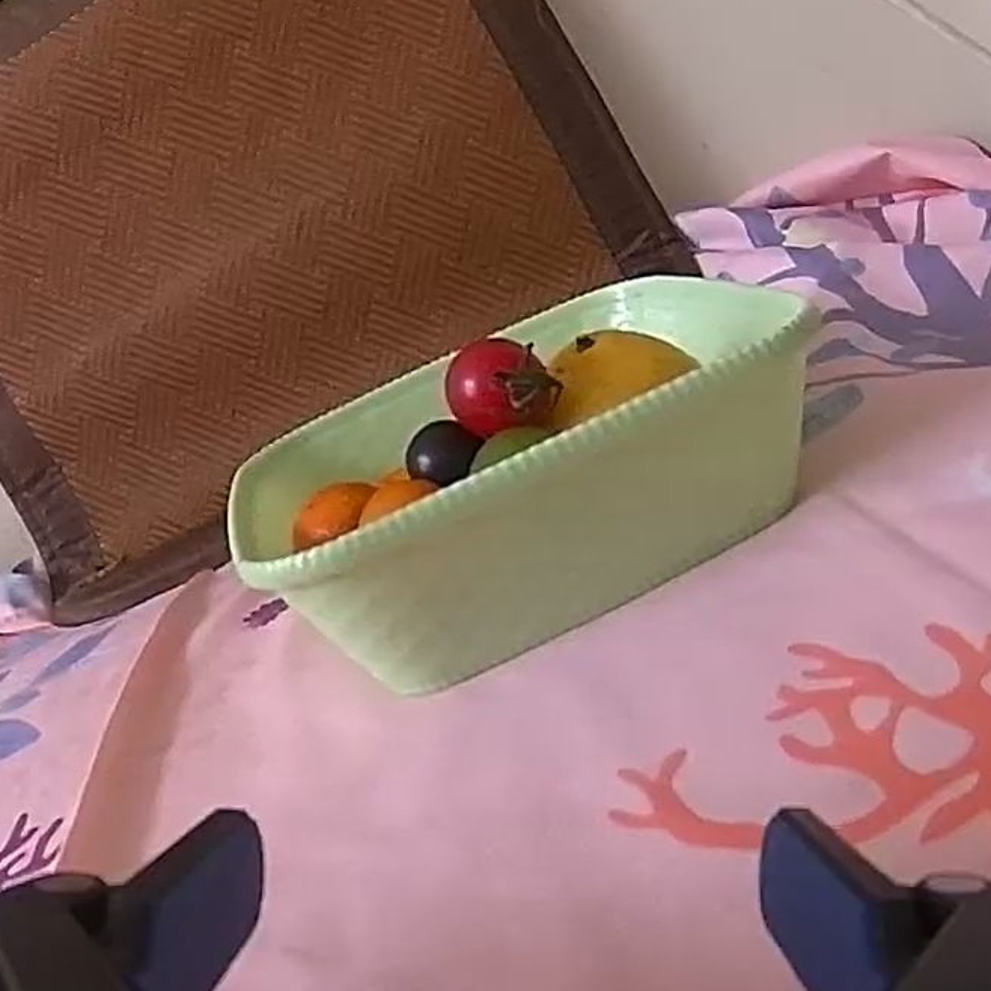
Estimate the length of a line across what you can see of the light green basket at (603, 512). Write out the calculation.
Real size ≈ 14.8 cm
Opposite edges: (287, 599), (807, 347)
Apparent size = sqrt((807 - 287)^2 + (599 - 347)^2) = 578 px
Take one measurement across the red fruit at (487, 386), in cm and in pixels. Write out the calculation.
Real size ≈ 2.8 cm
Opposite edges: (446, 398), (547, 371)
Apparent size = sqrt((547 - 446)^2 + (398 - 371)^2) = 105 px
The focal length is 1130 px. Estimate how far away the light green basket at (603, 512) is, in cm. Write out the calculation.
Depth = focal length * real size / apparent size = 1130 * 14.8 / 578 = 28.9 cm
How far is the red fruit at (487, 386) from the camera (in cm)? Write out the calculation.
Depth = focal length * real size / apparent size = 1130 * 2.8 / 105 = 30.1 cm
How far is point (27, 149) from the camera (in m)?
0.527
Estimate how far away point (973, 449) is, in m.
0.295
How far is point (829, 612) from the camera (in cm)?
25.5
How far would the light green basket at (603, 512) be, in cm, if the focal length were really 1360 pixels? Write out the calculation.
Depth = focal length * real size / apparent size = 1360 * 14.8 / 578 = 34.8 cm
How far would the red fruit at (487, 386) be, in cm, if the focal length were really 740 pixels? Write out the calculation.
Depth = focal length * real size / apparent size = 740 * 2.8 / 105 = 19.7 cm
